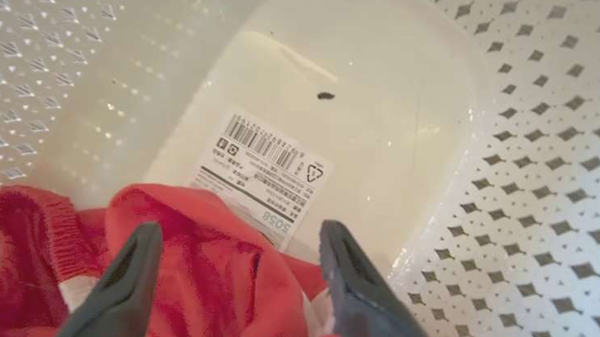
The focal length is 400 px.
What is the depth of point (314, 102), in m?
0.212
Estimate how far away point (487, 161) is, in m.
0.184
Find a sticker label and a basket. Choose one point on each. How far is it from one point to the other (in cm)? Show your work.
Sticker label: pixel (266, 164), depth ≈ 21.3 cm
Basket: pixel (593, 107), depth ≈ 13.6 cm
Difference in the image plane ≈ 11.4 cm
Depth difference = 21.3 − 13.6 = 7.7 cm
Distance = √(difference in the image plane² + depth difference²) = √(11.4² + 7.7²) = 13.8 cm
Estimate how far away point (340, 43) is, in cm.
20.9
